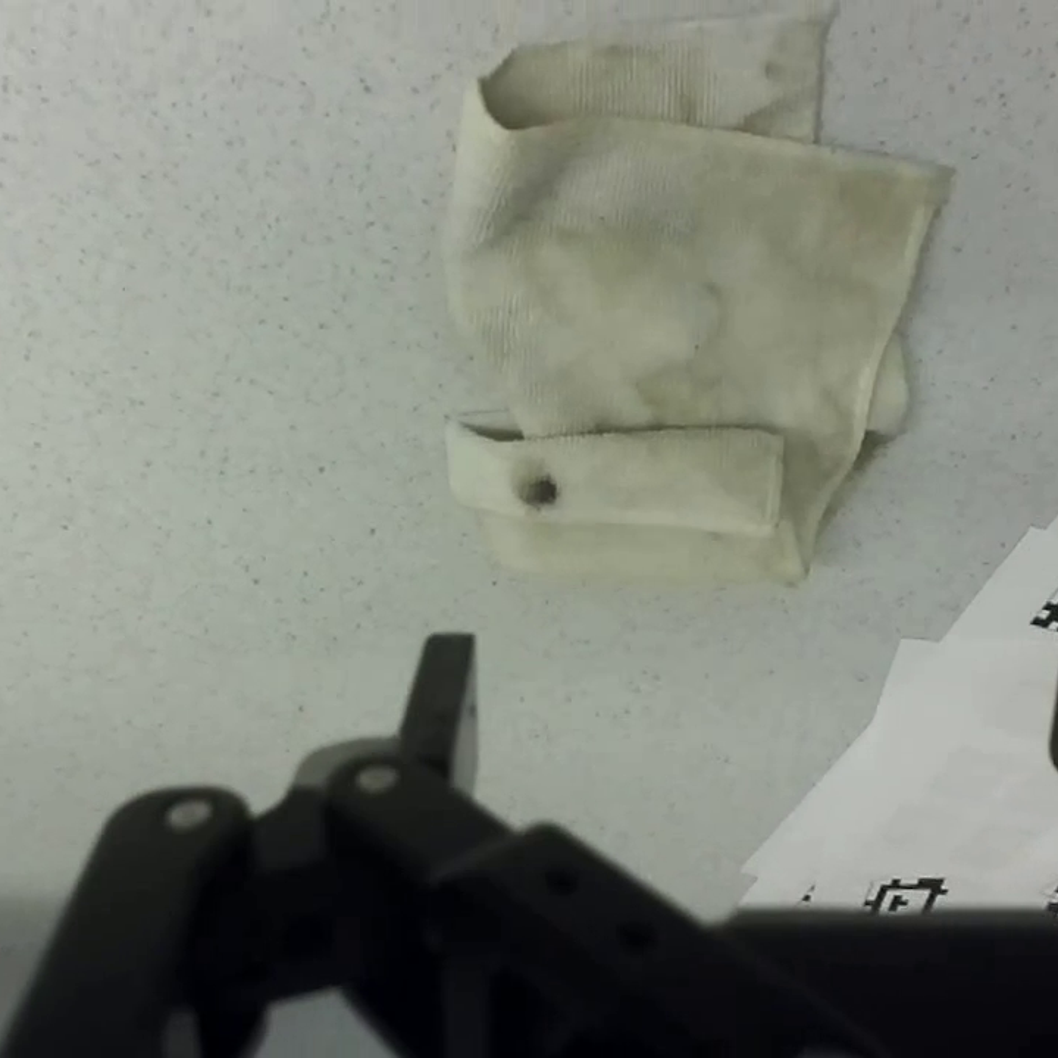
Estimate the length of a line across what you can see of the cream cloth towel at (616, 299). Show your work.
Real size ~ 15.5 cm
Opposite edges: (450, 299), (905, 299)
Size in pixels = 905 - 450 = 455 px
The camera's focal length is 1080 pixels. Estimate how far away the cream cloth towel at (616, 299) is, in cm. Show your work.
Depth = focal length * real size / size in pixels = 1080 * 15.5 / 455 = 36.8 cm
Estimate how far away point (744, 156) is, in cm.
33.9
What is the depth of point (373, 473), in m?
0.418
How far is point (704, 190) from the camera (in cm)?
34.1
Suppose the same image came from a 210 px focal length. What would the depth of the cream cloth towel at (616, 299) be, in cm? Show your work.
Depth = focal length * real size / size in pixels = 210 * 15.5 / 455 = 7.2 cm
